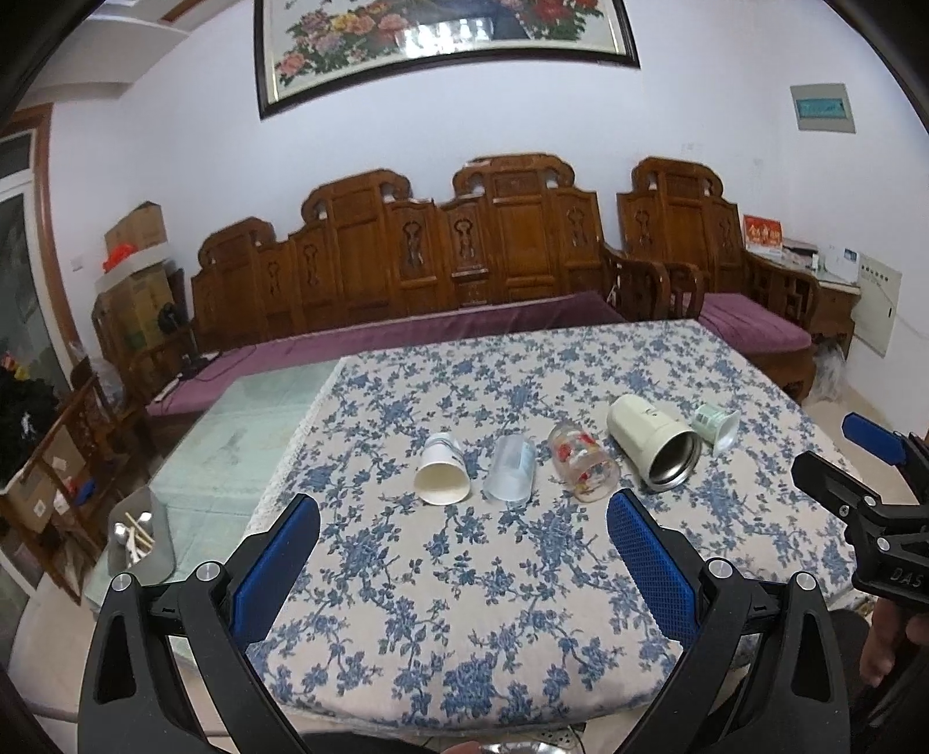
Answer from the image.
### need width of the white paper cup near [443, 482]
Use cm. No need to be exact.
6 centimetres

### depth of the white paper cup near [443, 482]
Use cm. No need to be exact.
44 centimetres

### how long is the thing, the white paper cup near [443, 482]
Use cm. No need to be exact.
10 centimetres

